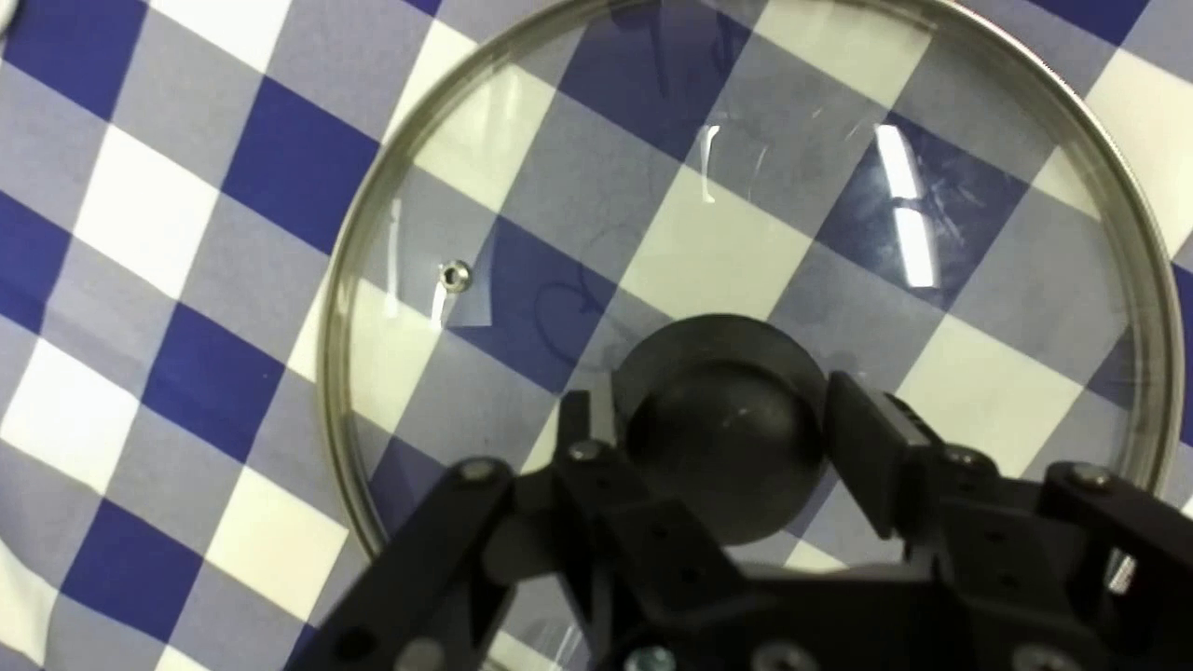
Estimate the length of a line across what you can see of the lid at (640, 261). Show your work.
Physical size ≈ 23.1 cm
Edge pixels: (331, 287), (1150, 220)
Size in pixels = √((1150 − 331)² + (287 − 220)²) = 822 px
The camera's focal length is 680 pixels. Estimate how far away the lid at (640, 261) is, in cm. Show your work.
Distance from the camera = focal length × physical size ÷ size in pixels = 680 × 23.1 ÷ 822 = 19.1 cm
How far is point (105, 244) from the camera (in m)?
0.23
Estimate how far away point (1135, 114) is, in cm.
17.8
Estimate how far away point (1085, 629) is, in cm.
7.7
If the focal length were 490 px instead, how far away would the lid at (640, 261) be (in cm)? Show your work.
Distance from the camera = focal length × physical size ÷ size in pixels = 490 × 23.1 ÷ 822 = 13.8 cm
